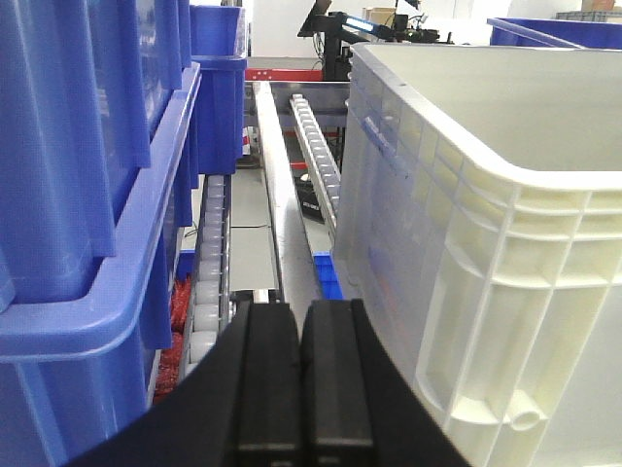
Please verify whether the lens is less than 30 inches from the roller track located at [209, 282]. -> Yes
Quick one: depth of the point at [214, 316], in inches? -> About 18.0 inches
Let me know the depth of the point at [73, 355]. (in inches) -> About 7.4 inches
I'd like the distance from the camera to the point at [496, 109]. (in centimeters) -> About 45.2 centimeters
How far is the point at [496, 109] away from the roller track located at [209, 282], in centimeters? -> About 32.7 centimeters
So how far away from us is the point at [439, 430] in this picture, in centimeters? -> About 7.3 centimeters
